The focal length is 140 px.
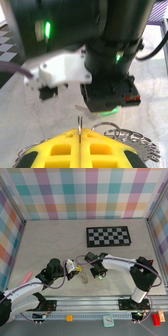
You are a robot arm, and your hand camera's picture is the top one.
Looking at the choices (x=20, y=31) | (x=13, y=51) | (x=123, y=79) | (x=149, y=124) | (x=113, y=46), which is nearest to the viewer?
(x=20, y=31)

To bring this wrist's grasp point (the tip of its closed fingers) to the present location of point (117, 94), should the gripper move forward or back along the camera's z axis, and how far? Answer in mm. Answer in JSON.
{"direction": "forward", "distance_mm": 65}

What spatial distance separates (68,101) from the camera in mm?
299

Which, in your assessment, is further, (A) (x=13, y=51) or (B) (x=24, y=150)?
(A) (x=13, y=51)

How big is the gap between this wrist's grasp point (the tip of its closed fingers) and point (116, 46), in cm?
8.6

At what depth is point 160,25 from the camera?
602 millimetres

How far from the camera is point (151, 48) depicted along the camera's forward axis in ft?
1.422

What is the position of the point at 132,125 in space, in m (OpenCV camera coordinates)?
(0.089, 0.076, 0.255)

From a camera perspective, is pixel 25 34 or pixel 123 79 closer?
pixel 25 34

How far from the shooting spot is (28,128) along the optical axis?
257 millimetres

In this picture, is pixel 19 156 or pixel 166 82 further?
pixel 166 82

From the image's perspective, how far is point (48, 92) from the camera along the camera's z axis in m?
0.175

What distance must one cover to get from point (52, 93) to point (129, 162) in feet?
0.442

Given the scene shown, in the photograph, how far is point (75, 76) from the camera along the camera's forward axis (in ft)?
0.544

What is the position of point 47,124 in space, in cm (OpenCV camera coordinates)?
(-7.0, 7.8, 26.2)

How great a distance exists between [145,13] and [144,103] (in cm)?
21.8

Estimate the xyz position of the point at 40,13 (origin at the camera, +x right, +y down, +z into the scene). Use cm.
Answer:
(-2.3, -3.7, 7.1)

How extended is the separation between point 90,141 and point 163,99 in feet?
0.904

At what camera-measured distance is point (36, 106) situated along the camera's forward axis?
0.961 ft

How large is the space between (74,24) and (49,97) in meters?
0.117

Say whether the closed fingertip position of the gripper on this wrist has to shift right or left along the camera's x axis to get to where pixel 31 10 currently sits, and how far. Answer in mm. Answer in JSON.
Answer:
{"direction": "left", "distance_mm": 24}

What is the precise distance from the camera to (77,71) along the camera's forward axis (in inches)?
6.70

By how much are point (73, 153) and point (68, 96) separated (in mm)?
248

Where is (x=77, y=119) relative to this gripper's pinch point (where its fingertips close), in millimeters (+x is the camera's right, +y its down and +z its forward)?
(-10, 33, 172)

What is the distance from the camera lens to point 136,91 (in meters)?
0.163

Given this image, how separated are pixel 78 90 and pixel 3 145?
18.2cm

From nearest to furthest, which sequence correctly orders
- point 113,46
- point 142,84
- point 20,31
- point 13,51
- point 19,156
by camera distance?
point 20,31, point 113,46, point 19,156, point 142,84, point 13,51
